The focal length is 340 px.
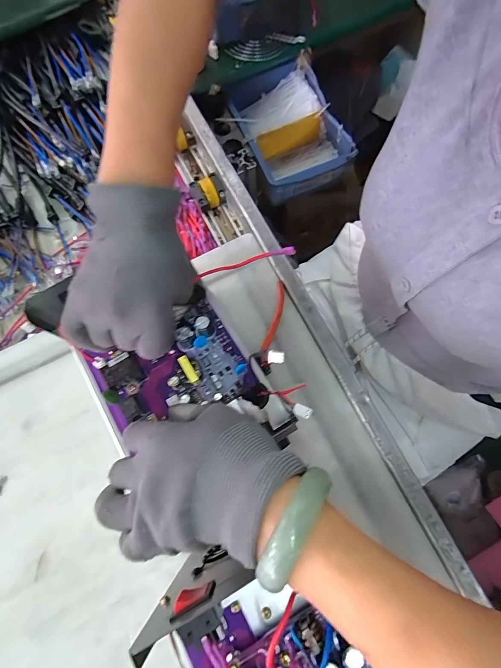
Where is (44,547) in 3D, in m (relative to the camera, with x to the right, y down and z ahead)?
(-0.251, 0.261, 0.413)

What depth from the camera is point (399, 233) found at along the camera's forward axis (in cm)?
24.7

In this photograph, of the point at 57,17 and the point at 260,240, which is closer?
the point at 260,240

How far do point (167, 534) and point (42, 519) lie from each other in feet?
1.07

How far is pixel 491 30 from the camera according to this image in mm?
180

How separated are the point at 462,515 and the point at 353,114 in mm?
1147

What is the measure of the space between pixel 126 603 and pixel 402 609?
35.8 cm

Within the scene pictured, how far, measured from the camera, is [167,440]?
0.732ft

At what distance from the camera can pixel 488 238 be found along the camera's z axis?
0.676ft

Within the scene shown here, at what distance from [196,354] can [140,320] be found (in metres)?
0.09

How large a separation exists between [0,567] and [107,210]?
1.468 feet

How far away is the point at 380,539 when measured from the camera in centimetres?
39.2

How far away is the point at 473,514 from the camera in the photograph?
38.63 inches

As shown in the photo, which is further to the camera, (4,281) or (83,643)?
(4,281)

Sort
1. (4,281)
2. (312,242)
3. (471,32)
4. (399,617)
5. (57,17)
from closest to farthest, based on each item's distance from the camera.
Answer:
1. (399,617)
2. (471,32)
3. (4,281)
4. (57,17)
5. (312,242)

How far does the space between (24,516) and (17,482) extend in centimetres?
4.3

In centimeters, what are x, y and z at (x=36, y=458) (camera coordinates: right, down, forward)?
(-28.1, 16.4, 44.4)

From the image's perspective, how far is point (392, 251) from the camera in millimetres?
258

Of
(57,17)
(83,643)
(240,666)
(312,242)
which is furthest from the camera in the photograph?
(312,242)

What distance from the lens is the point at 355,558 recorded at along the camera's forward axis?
0.555 ft

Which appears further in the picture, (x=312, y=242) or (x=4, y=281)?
(x=312, y=242)

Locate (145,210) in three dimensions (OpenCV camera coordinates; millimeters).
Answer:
(-75, -89, 242)

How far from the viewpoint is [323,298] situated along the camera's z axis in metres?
0.58
